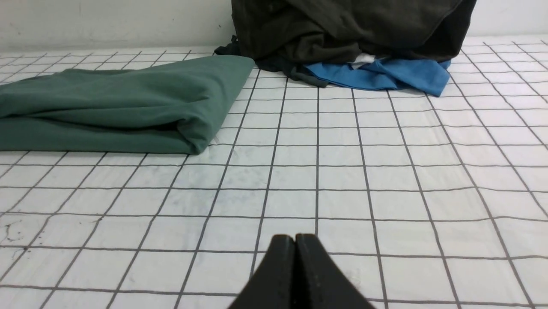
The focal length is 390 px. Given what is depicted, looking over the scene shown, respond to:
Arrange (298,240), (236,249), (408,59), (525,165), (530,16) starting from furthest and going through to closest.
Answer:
1. (530,16)
2. (408,59)
3. (525,165)
4. (236,249)
5. (298,240)

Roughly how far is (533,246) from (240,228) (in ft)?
0.76

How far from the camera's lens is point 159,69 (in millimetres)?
531

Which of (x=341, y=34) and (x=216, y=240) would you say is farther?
(x=341, y=34)

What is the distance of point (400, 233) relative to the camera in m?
0.32

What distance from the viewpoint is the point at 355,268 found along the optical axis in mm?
292

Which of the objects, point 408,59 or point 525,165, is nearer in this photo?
point 525,165

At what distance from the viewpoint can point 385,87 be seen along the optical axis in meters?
0.54

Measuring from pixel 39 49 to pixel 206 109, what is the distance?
577 millimetres

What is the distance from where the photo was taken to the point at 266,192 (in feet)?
1.22

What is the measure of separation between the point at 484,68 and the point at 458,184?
30.6cm

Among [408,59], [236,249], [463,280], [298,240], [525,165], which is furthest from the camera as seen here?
[408,59]

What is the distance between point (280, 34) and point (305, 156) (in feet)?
0.86

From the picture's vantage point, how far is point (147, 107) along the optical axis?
1.448ft

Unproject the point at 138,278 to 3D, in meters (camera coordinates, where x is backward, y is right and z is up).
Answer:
(-0.296, -0.109, -0.088)

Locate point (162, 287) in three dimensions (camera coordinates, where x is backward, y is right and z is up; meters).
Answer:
(-0.288, -0.089, -0.093)

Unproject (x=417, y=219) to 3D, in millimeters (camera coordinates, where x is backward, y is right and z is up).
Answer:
(-331, 115, -49)

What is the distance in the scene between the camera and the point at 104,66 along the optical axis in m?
0.70

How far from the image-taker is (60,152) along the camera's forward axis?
1.493ft

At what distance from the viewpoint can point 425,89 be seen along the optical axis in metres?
0.53

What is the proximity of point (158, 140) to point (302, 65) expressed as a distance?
0.27 meters

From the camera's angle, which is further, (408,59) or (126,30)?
(126,30)

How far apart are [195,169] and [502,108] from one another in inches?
14.86
